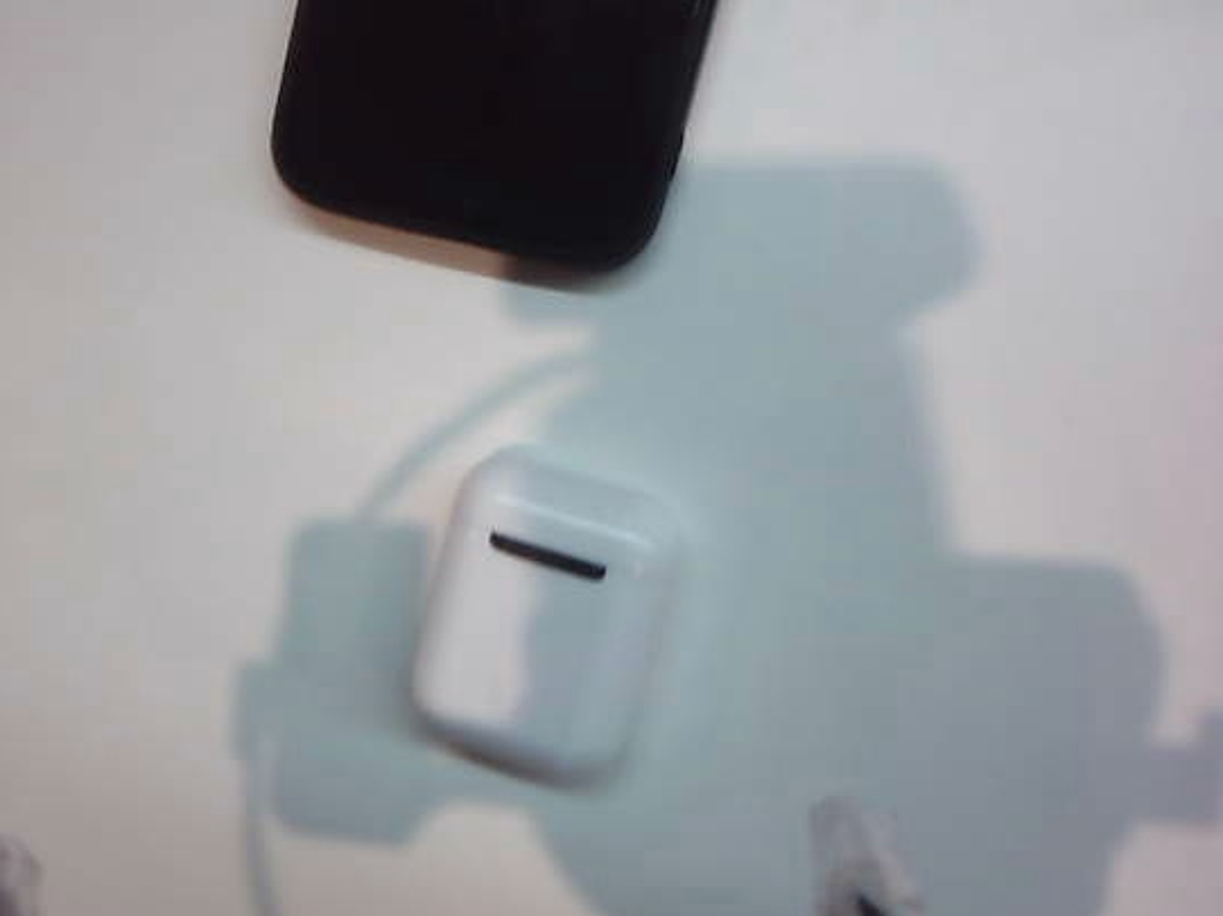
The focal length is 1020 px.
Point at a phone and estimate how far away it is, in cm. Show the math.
Pixel: (491, 105)
Opposite edges: (291, 44), (683, 123)
Apparent size = √((683 - 291)² + (123 - 44)²) = 400 px
Actual size ≈ 8.0 cm
Depth = focal length × actual size / apparent size = 1020 × 8.0 / 400 = 20.4 cm
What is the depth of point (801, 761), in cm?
18.9
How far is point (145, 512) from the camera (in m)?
0.224
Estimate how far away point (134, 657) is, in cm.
22.4
